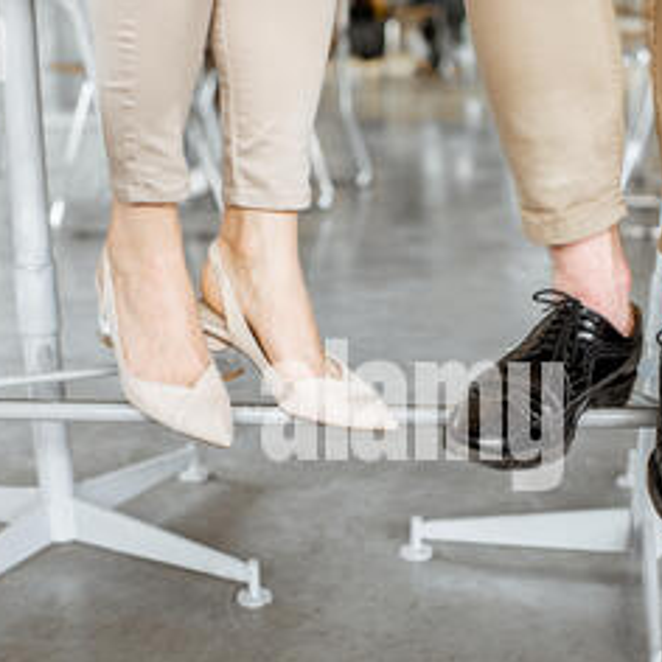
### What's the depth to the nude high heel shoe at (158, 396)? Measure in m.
1.599 metres

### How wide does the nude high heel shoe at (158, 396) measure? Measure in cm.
8.2 centimetres

